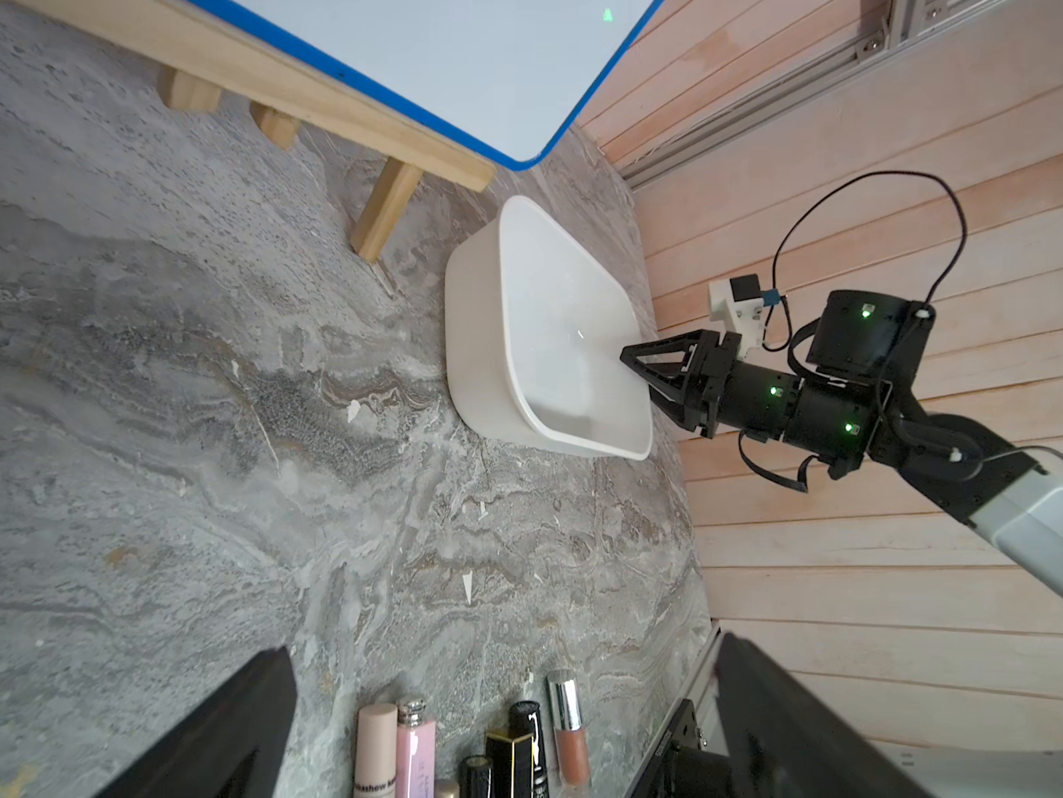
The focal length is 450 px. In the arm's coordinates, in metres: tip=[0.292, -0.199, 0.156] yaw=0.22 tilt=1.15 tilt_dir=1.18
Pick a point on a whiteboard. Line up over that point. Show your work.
Whiteboard: at (495, 70)
Where the gripper would land: (222, 631)
Offset right in the picture ~ 0.016 m
Offset up in the picture ~ 0.209 m
Picture right, in the arm's axes = (cos(yaw), sin(yaw)) = (cos(0.22), sin(0.22)) = (0.976, 0.218)
Picture up, in the arm's axes = (-sin(yaw), cos(yaw)) = (-0.218, 0.976)
Move = offset right * picture right + offset up * picture up = 0.016 * (0.976, 0.218) + 0.209 * (-0.218, 0.976) = (-0.030, 0.207) m
Target = tip + move = (0.292, -0.199) + (-0.030, 0.207) = (0.262, 0.008) m
Length of the move = sqrt((-0.030)**2 + 0.207**2) = 0.209 m
Lined up already (within 0.02 m)? 0.209 >= 0.02, so no
